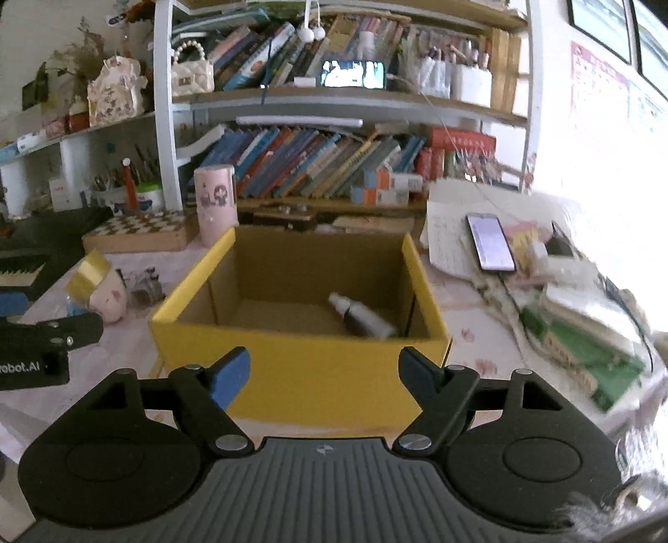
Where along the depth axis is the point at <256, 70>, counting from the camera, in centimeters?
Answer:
63.8 centimeters
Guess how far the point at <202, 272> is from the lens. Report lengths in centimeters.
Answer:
32.1 centimeters
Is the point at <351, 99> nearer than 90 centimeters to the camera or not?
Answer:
yep
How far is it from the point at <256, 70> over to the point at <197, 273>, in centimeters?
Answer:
60.6 centimeters
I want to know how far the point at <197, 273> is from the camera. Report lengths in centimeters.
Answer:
31.0 centimeters
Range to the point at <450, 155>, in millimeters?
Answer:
776 millimeters
